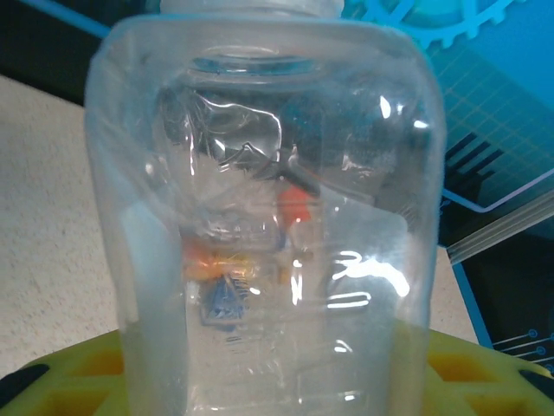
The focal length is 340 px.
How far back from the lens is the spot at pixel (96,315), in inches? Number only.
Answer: 16.6
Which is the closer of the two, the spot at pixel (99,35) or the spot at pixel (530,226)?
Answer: spot at pixel (99,35)
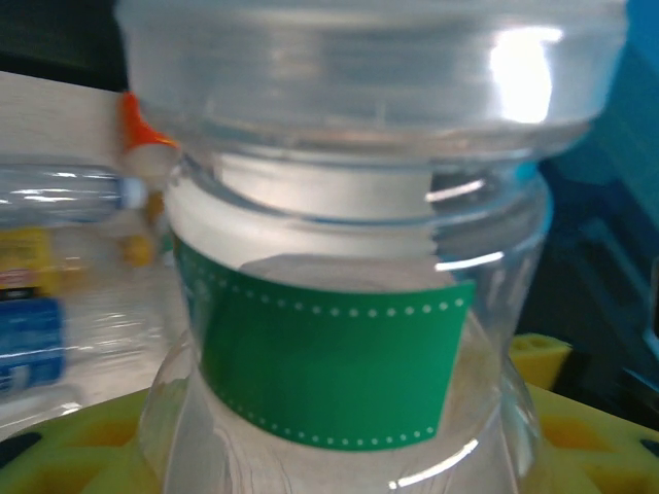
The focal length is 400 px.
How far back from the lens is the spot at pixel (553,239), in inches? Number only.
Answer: 26.8
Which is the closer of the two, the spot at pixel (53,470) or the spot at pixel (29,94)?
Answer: spot at pixel (53,470)
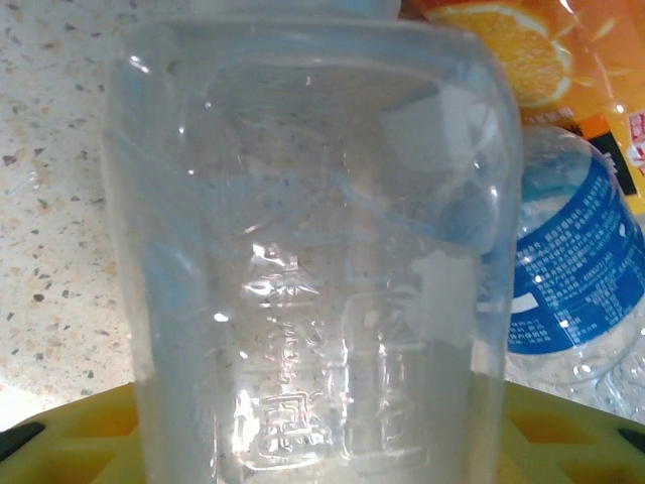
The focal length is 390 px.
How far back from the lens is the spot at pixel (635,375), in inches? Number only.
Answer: 5.2
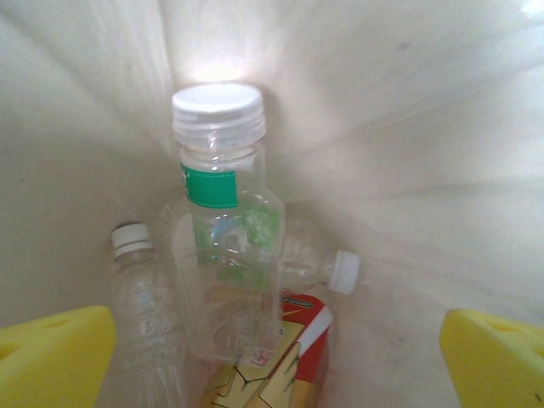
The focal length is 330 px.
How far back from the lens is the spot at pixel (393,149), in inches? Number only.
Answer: 6.0
